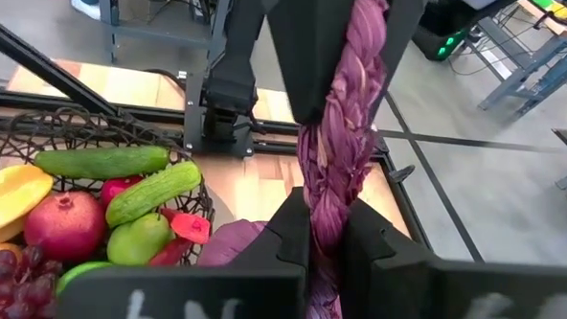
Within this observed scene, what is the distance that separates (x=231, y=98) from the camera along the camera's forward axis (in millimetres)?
459

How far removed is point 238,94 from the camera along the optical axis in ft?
1.51

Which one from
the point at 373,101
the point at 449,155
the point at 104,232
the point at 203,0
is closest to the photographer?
the point at 373,101

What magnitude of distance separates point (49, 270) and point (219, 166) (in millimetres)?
294

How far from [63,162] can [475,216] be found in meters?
2.27

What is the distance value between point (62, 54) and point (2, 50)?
5.464 feet

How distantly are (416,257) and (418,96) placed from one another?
3016 mm

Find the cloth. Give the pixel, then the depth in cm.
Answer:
[337,156], 7.9 cm

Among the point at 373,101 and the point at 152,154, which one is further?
the point at 152,154

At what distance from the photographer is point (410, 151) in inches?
87.65

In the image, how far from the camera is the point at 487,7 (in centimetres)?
13.4

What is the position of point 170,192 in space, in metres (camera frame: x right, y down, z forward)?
(-0.131, 0.038, 0.356)

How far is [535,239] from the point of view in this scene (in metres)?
2.04

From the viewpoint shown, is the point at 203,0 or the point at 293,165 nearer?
the point at 293,165

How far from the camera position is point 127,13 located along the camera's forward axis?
174.9 centimetres

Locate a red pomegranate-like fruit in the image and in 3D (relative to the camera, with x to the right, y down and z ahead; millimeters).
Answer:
[66,222], at (-234, 68, 325)

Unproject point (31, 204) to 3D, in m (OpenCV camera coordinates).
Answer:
(-0.279, 0.050, 0.333)

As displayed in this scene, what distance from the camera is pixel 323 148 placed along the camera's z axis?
81mm

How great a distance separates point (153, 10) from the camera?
6.045 ft
